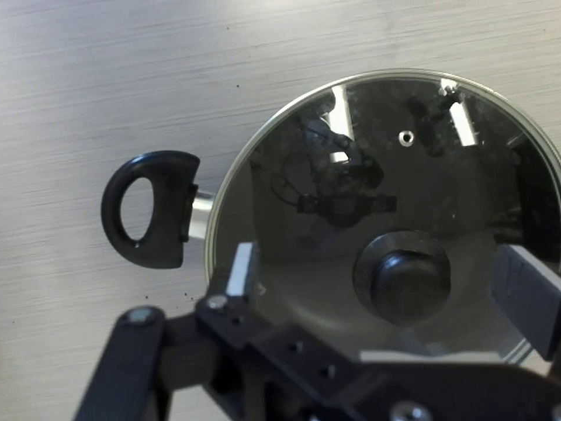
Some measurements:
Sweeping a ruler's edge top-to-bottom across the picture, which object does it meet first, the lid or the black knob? the lid
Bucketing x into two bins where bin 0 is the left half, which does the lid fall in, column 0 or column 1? column 1
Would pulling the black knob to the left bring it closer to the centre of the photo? yes
